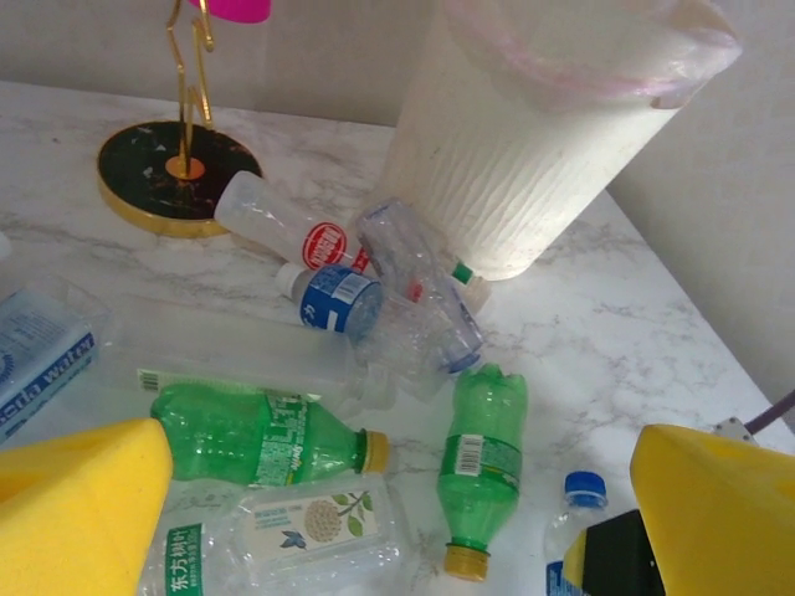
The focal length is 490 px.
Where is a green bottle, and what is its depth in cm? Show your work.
Location: (481, 465)
Edge pixels: (441, 468), (519, 476)
Size in the image = √((519 - 441)² + (476 - 468)²) = 78 px
Physical size ≈ 5.8 cm
Depth = focal length × physical size / size in the image = 490 × 5.8 / 78 = 36.4 cm
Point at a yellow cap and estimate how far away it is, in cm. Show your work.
Location: (465, 564)
Edge pixels: (445, 559), (486, 568)
Size in the image = √((486 - 445)² + (568 - 559)²) = 42 px
Physical size ≈ 2.9 cm
Depth = focal length × physical size / size in the image = 490 × 2.9 / 42 = 33.8 cm
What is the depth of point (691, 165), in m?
0.74
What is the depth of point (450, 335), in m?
0.41
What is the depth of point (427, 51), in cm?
44.5
